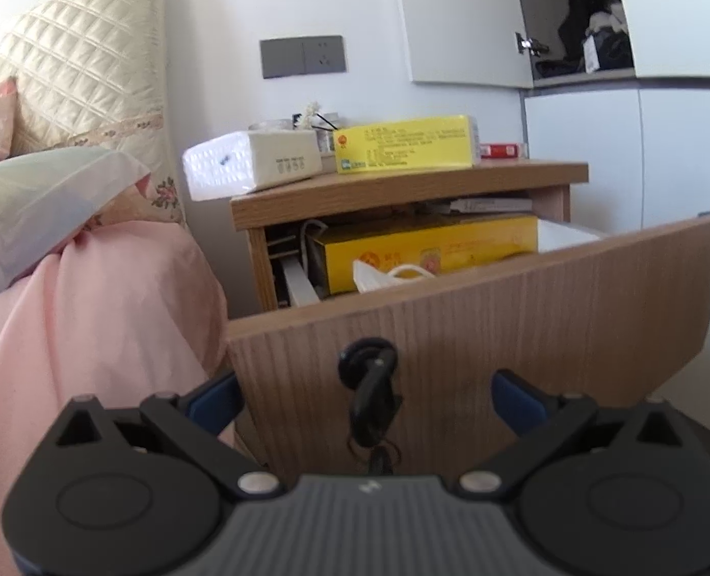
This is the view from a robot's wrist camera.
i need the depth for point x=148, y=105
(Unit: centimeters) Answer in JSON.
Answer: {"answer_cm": 49.1}
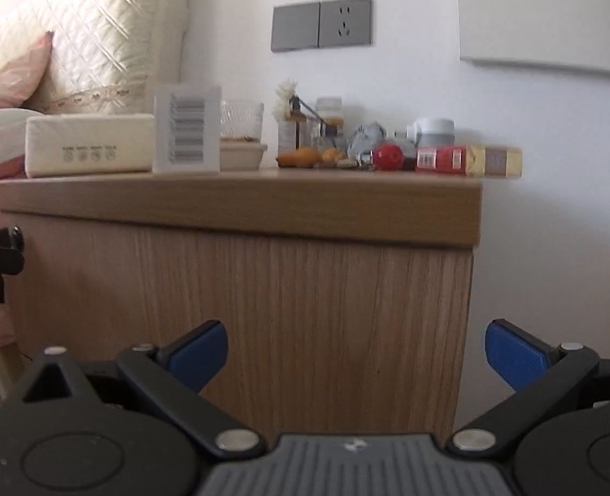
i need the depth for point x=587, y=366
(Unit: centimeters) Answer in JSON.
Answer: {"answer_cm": 7.1}
